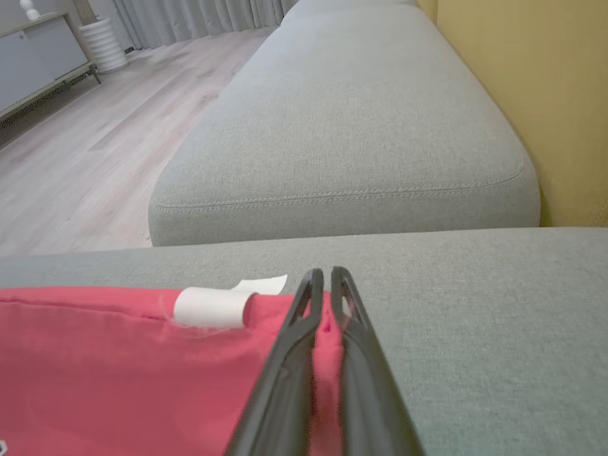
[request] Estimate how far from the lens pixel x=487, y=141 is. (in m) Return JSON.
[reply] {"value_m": 0.400}
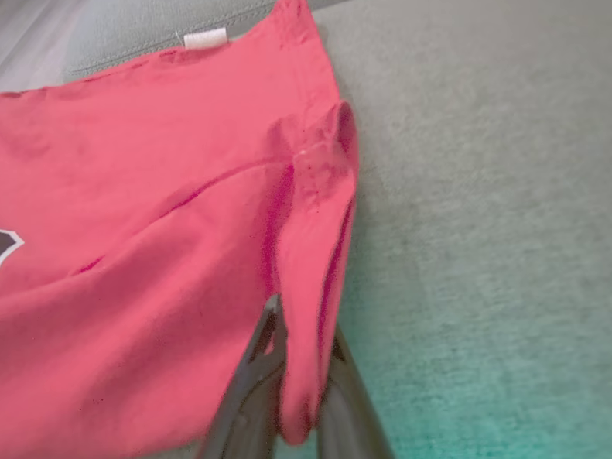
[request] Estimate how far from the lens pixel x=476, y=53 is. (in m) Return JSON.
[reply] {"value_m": 0.176}
